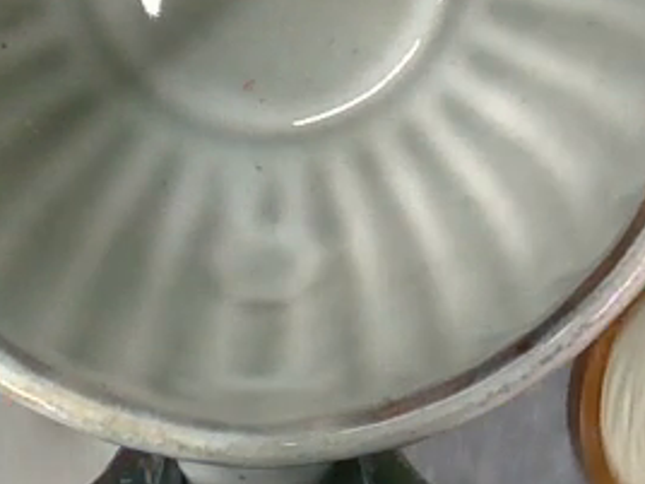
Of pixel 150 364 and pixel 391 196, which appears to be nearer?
pixel 150 364

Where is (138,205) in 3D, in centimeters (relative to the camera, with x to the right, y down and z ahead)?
(-2.4, -0.5, 13.6)

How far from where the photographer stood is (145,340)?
11.8 cm

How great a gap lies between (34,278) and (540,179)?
0.061 meters

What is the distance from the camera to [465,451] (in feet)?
1.191

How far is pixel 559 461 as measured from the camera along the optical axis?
1.210 feet

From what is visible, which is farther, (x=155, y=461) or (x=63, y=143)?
(x=63, y=143)

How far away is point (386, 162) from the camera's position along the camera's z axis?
14.3 cm

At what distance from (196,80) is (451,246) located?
4.5cm

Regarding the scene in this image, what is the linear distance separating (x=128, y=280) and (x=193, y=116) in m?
0.032

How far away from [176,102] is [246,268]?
2.9cm

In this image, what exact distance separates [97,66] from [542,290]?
0.222 feet

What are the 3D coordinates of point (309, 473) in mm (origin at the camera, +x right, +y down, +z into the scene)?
(-2, 26, 116)

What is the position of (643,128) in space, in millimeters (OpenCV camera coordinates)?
(35, -12, 117)

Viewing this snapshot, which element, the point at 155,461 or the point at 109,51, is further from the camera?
the point at 109,51

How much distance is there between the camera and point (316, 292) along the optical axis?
13.1 centimetres

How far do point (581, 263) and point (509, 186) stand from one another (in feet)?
0.061

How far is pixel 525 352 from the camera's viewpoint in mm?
108

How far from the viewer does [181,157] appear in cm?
14.4

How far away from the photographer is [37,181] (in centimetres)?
12.5

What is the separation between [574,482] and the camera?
1.213 feet
